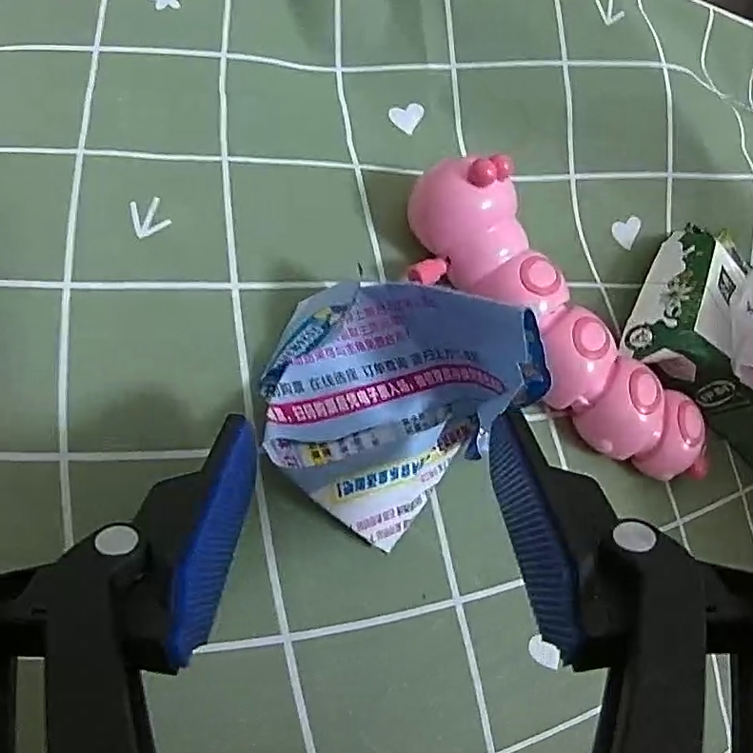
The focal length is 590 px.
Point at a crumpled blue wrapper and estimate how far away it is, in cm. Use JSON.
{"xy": [390, 390], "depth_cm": 15.1}
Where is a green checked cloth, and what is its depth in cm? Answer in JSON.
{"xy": [43, 271], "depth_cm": 15.0}
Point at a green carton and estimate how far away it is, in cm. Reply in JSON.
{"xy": [700, 300], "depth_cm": 19.4}
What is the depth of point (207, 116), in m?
0.197
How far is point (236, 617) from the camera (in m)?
0.123
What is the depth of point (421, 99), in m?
0.232
